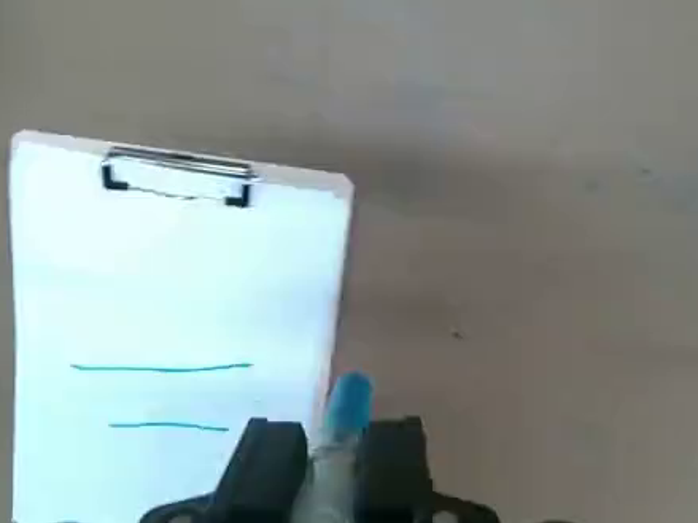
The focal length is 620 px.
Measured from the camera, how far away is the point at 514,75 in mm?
373

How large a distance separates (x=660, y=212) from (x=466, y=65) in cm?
15.8

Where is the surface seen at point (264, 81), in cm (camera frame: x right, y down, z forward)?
(-5.2, -11.2, 38.3)

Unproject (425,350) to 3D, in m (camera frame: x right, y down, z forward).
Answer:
(0.053, 0.062, 0.427)

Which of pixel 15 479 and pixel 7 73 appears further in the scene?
pixel 15 479

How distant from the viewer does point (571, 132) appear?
381 mm

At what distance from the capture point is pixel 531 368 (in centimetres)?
42.6

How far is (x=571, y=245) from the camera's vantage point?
400 mm

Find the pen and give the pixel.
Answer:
(349, 404)

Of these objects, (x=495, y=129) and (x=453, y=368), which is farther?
(x=453, y=368)

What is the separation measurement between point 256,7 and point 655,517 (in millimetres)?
459

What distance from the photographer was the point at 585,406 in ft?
1.416

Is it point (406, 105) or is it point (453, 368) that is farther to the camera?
point (453, 368)

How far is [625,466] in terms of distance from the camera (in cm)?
44.3

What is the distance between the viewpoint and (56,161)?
399mm

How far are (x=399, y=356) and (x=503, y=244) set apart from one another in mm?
106

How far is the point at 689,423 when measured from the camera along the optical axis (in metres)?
0.431

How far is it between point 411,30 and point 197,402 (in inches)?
11.45
